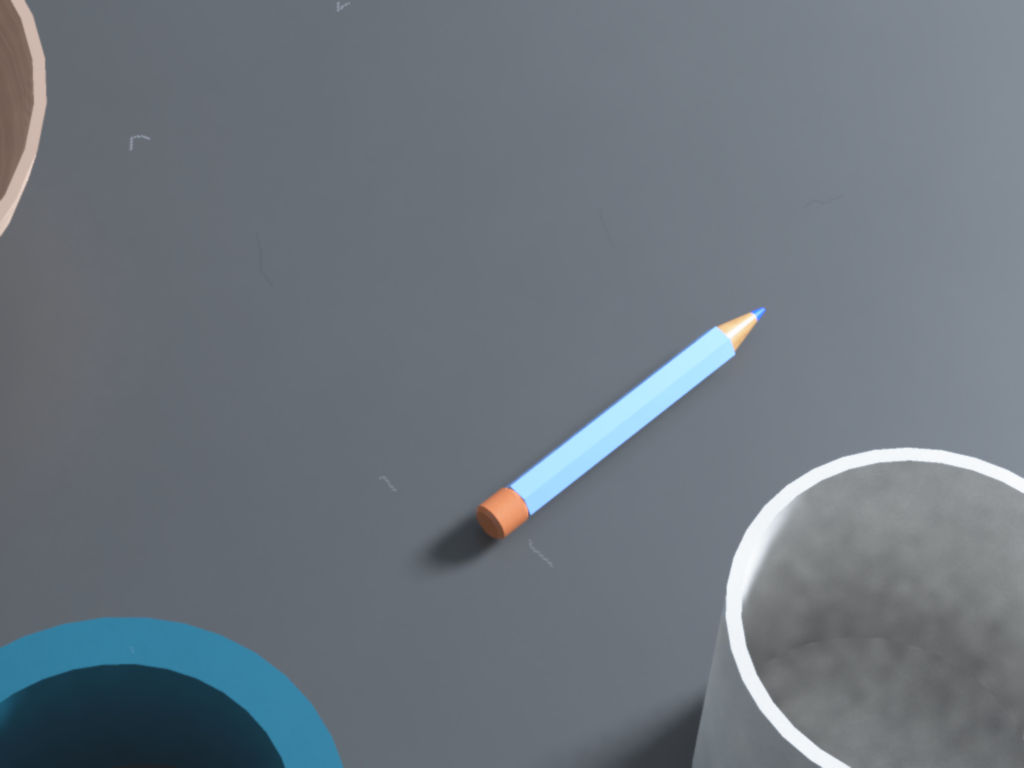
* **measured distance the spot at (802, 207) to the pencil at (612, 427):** 9.4 cm
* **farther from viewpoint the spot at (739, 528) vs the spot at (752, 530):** The spot at (739, 528)
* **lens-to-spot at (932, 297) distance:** 62.7 cm
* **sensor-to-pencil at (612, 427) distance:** 59.0 cm
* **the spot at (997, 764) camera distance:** 54.7 cm
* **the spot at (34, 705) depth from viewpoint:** 51.1 cm
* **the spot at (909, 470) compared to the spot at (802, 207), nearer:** The spot at (909, 470)
